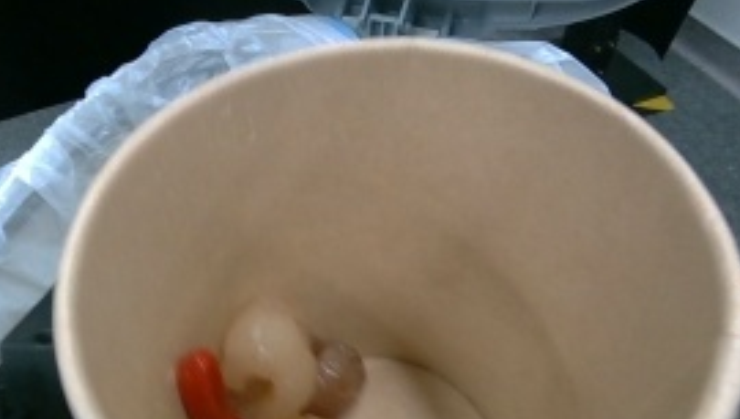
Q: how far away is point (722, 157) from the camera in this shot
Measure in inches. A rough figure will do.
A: Around 56in.
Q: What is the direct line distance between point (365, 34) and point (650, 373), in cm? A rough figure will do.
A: Roughly 17cm.
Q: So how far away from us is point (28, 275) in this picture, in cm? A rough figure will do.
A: Looks like 18cm.
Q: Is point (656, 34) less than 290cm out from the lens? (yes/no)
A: Yes
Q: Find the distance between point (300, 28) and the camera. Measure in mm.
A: It's 228mm away.
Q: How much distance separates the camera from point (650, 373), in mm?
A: The camera is 81mm from point (650, 373).
